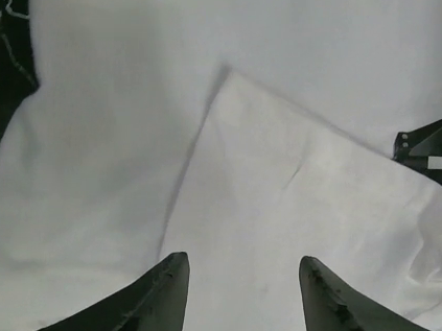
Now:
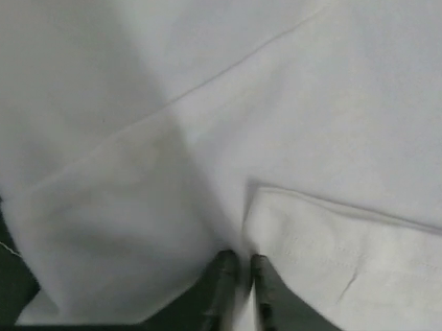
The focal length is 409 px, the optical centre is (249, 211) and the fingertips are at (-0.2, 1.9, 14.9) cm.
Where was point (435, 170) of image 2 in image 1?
[369, 96]
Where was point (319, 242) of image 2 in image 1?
[273, 132]
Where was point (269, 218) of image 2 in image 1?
[236, 100]
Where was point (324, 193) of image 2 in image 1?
[281, 91]
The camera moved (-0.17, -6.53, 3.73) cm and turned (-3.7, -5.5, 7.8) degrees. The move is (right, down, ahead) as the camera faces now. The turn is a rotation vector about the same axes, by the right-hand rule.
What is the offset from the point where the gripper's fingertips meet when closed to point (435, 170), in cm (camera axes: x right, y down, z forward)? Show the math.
In image 1: (369, 96)
Lens distortion: small
Without the rotation = (369, 96) rotated by (3.7, 5.5, -7.8) degrees = (396, 44)
Disparity in y = 44 - 170 = -126 px
Pixels from centre = 44 - 211 = -167 px
Depth = (focal length · move down - pixels from centre · move ahead) / disparity = (409 · (-6.53) - (-167) · 3.73) / (-126) = (-2670.77 - (-622.91)) / (-126) = -2047.86 / (-126) = 16.3 cm
Right of the camera = (x - centre x) · depth / focal length = (435 - 249) · 16.3 / 409 = 7.4 cm
Down from the camera = (y - centre y) · depth / focal length = (170 - 211) · 16.3 / 409 = -1.6 cm
Offset = (right, down, depth) - fingertips = (7.4, -1.6, 16.3) - (-0.2, 1.9, 14.9) = (7.6, -3.5, 1.4) cm
Would closing now pinch that exact spot? no
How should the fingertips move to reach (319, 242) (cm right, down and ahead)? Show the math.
In image 1: (273, 132)
Lens distortion: small
Without the rotation = (273, 132) rotated by (3.7, 5.5, -7.8) degrees = (300, 98)
Disparity in y = 98 - 242 = -144 px
Pixels from centre = 98 - 211 = -113 px
Depth = (focal length · move down - pixels from centre · move ahead) / disparity = (409 · (-6.53) - (-113) · 3.73) / (-144) = (-2670.77 - (-421.49)) / (-144) = -2249.28 / (-144) = 15.6 cm
Right of the camera = (x - centre x) · depth / focal length = (319 - 249) · 15.6 / 409 = 2.7 cm
Down from the camera = (y - centre y) · depth / focal length = (242 - 211) · 15.6 / 409 = 1.2 cm
Offset = (right, down, depth) - fingertips = (2.7, 1.2, 15.6) - (-0.2, 1.9, 14.9) = (2.9, -0.7, 0.7) cm
Would closing now pinch that exact spot? maybe
